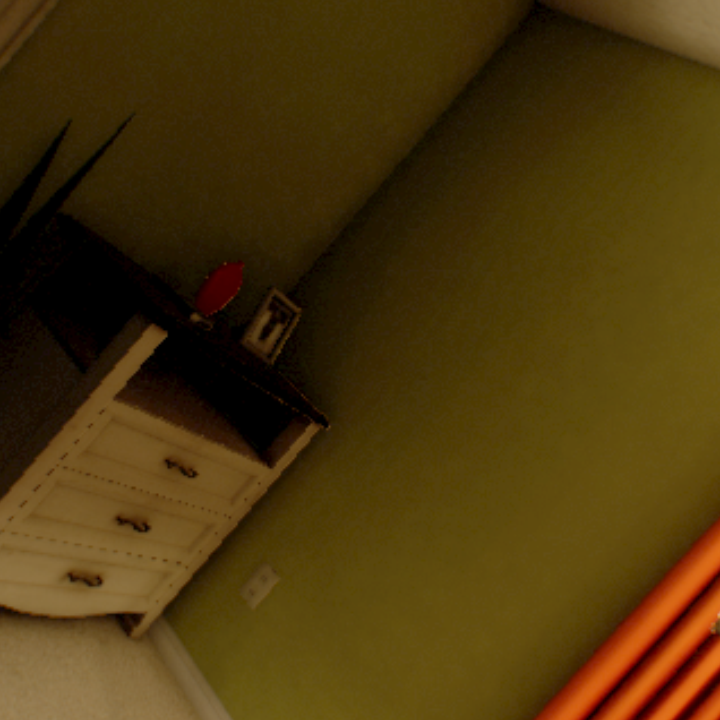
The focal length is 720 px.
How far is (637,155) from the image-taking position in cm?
227

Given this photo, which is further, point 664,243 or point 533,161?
point 533,161

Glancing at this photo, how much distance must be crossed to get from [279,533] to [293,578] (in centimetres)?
15

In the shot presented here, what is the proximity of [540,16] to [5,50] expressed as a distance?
73.4 inches

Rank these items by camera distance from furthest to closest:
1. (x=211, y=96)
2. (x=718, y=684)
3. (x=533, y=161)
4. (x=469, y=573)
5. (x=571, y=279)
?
(x=533, y=161) → (x=571, y=279) → (x=469, y=573) → (x=211, y=96) → (x=718, y=684)

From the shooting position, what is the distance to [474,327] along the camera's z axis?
7.49 feet

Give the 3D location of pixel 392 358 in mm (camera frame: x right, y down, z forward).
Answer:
(94, -6, 2352)

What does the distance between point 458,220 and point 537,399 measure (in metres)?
0.67

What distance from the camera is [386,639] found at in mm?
2063

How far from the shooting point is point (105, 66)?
1650mm

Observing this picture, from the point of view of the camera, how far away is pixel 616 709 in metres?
1.61

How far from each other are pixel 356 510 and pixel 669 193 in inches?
51.7

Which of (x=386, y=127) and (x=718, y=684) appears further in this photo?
(x=386, y=127)

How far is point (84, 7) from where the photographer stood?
1542 millimetres

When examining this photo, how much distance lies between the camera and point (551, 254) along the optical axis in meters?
2.27

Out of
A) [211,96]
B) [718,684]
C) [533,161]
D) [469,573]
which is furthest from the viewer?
[533,161]

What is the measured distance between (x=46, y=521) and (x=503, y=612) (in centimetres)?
120

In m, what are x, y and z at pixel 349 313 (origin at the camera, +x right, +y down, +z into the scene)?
(-0.05, -0.16, 2.47)

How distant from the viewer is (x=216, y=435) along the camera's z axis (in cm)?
206

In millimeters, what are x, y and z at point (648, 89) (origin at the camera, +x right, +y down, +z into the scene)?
(889, -849, 2335)

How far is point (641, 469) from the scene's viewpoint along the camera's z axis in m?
1.97

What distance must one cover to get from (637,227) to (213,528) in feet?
5.10

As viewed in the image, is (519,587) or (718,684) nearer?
(718,684)
